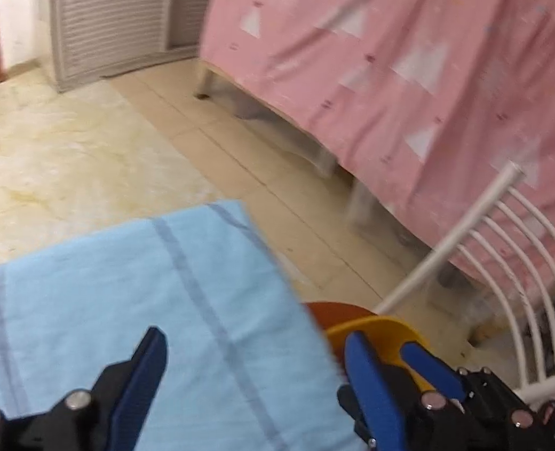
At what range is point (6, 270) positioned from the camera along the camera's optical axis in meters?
0.208

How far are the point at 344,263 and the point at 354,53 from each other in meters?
0.858

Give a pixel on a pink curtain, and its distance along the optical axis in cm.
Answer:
(438,54), 98.6 cm

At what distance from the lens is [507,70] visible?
87.5 centimetres

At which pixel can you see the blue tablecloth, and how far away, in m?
(123, 294), 0.233 m

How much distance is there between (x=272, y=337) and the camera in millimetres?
247

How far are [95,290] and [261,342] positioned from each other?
13.8cm

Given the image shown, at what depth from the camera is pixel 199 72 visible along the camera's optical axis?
170.9 cm

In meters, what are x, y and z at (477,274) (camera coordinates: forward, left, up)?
(1.104, -0.783, -0.171)

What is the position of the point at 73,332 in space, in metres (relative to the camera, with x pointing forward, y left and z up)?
(0.201, 0.152, -0.077)

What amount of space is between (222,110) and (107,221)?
0.980m

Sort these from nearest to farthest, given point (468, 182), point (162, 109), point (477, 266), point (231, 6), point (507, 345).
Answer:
1. point (477, 266)
2. point (468, 182)
3. point (507, 345)
4. point (231, 6)
5. point (162, 109)

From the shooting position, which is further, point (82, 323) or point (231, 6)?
point (231, 6)

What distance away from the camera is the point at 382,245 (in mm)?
1450

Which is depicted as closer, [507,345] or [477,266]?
[477,266]

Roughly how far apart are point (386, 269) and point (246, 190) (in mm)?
698

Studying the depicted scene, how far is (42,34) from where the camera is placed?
139.3 cm

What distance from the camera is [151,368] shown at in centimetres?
9.2

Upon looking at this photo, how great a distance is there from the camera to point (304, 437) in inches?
7.91
